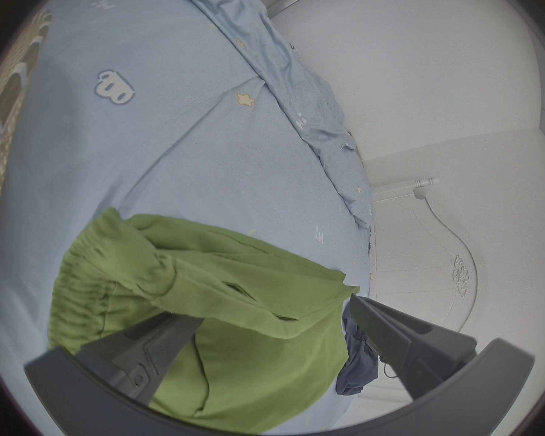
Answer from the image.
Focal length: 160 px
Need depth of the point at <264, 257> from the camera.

194 millimeters

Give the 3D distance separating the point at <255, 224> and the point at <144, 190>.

131 millimeters

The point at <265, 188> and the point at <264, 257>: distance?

100 millimeters

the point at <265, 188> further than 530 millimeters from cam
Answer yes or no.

no

